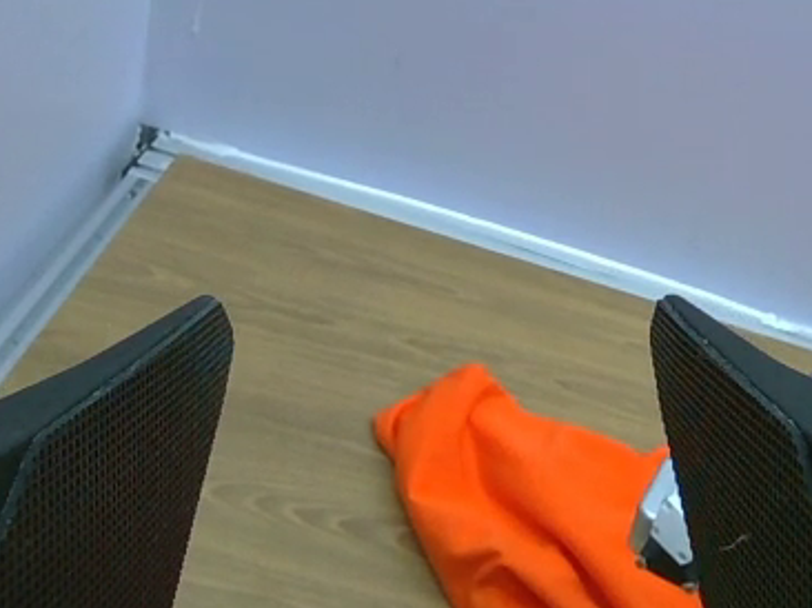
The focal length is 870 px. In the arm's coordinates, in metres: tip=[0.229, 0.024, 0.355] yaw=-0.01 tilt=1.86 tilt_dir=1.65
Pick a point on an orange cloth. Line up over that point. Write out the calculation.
Orange cloth: pixel (518, 498)
Where the gripper would land: below the picture
Offset right in the picture ≈ 0.129 m
Offset up in the picture ≈ 0.224 m
Picture right, in the arm's axes = (cos(yaw), sin(yaw)) = (cos(-0.01), sin(-0.01)) = (1.000, -0.010)
Picture up, in the arm's axes = (-sin(yaw), cos(yaw)) = (0.010, 1.000)
Move = offset right × picture right + offset up × picture up = 0.129 × (1.000, -0.010) + 0.224 × (0.010, 1.000) = (0.131, 0.223) m
New position = tip + move = (0.229, 0.024) + (0.131, 0.223) = (0.360, 0.247) m
Length of the move = √(0.131² + 0.223²) = 0.259 m
Already lined up (within 0.02 m)? 0.259 ≥ 0.02, so no
